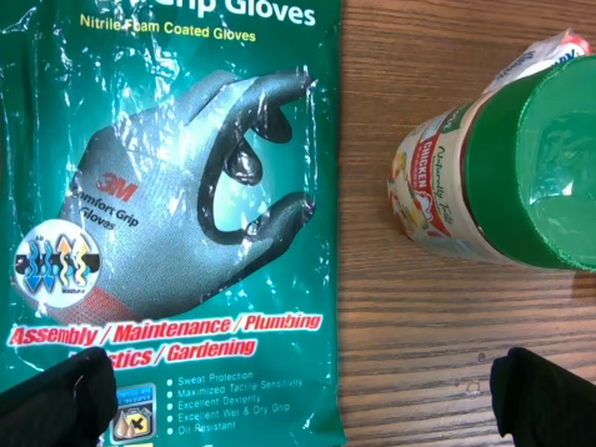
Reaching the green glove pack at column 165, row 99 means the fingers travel 5.5 cm to the left, 4.8 cm up and 9.0 cm forward.
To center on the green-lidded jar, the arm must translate right.
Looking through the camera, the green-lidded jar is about 11.6 cm away.
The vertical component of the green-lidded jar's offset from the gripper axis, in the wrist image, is 3.4 cm up.
